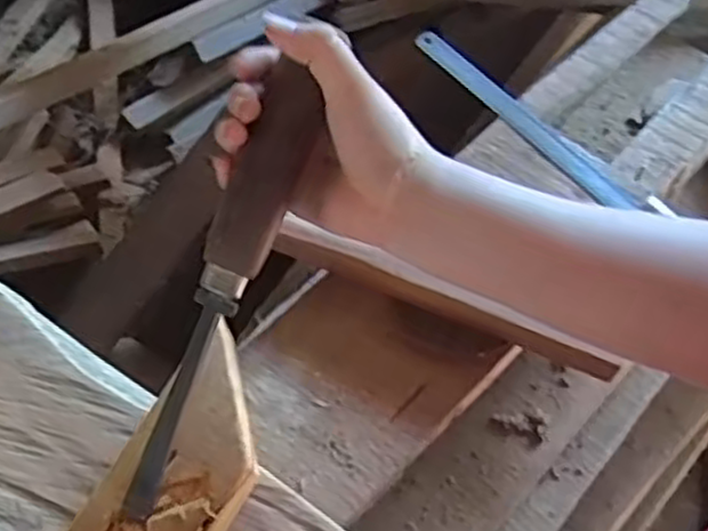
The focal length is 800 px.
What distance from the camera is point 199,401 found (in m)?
0.422

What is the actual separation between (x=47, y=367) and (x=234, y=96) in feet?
0.738

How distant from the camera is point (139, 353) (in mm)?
1033

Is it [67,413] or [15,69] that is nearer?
[67,413]

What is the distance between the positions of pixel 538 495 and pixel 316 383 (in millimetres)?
228

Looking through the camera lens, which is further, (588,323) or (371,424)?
(371,424)

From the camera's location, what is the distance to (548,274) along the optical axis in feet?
1.262

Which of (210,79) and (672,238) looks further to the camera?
(210,79)

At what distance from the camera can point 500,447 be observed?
0.627 metres

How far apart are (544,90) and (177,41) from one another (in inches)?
18.53

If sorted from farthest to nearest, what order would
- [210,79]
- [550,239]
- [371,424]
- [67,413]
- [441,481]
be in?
[210,79]
[441,481]
[371,424]
[67,413]
[550,239]

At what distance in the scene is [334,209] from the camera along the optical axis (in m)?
0.387

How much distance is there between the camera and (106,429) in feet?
1.538

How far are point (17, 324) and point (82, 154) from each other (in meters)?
0.517

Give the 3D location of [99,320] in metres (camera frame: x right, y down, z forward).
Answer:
(-0.274, 0.059, 0.860)

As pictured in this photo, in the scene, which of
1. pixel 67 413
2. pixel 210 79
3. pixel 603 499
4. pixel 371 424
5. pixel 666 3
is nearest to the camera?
pixel 67 413

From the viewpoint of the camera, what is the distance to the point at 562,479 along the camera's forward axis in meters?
0.649

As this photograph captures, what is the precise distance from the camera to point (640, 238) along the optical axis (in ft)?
1.296

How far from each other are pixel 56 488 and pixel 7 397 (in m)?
0.066

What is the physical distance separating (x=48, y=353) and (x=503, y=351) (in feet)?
0.974

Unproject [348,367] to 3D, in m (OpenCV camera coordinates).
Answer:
(-0.004, 0.071, 0.555)

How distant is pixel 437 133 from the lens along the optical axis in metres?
1.272

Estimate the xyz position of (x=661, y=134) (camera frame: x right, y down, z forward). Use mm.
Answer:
(248, -106, 638)
